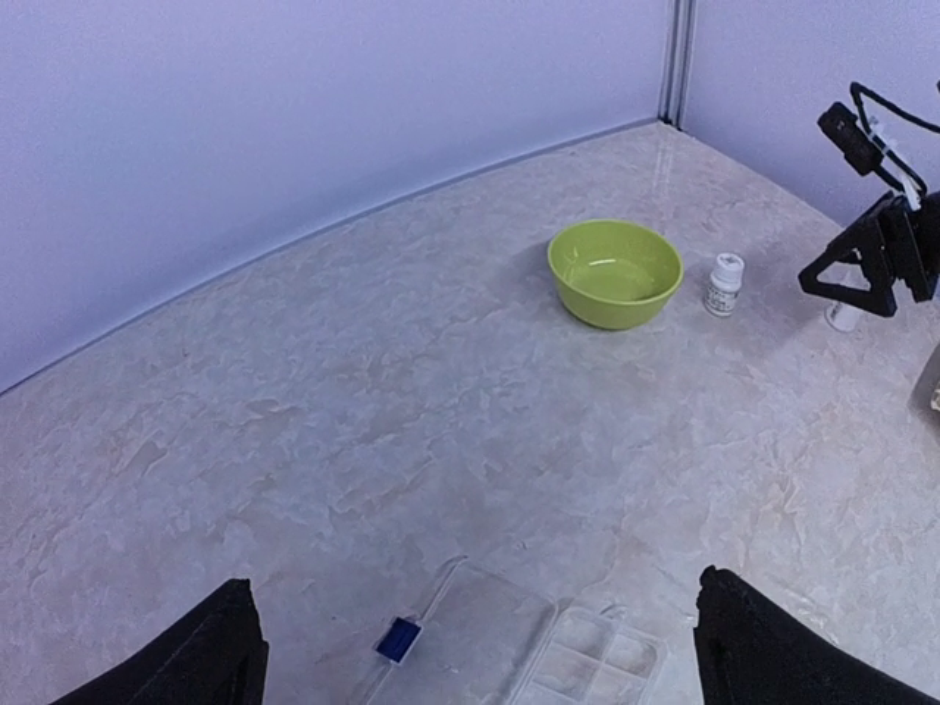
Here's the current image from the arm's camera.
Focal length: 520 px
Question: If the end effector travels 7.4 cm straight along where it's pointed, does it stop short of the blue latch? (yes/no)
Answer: yes

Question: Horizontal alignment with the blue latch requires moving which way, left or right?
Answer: left

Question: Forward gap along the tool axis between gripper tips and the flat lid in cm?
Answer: 10.2 cm

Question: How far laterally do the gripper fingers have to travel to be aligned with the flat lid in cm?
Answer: 0.3 cm to the right

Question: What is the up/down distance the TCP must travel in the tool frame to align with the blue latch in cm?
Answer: 18.0 cm down

